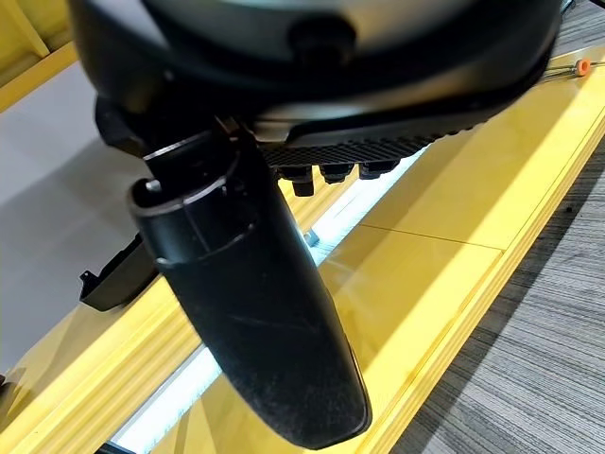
What is the depth value of pixel 433,193 (inches)?
Answer:
approximately 26.3 inches
What is the depth value of pixel 493,127 (inches)?
Answer:
approximately 27.9 inches
What is the depth value of pixel 435,441 (inches)?
Answer:
approximately 20.3 inches
What is the depth value of pixel 576,301 (inches)?
Answer:
approximately 20.8 inches
What is the depth value of pixel 579,263 (inches)?
Answer:
approximately 22.3 inches
What is the depth value of pixel 288,365 (inches)?
Answer:
approximately 2.7 inches
What's the depth to pixel 546,413 (inches)?
Answer:
approximately 17.5 inches
Please estimate how far pixel 433,193 lies from pixel 435,441. In inches, please.
Answer:
approximately 19.7 inches
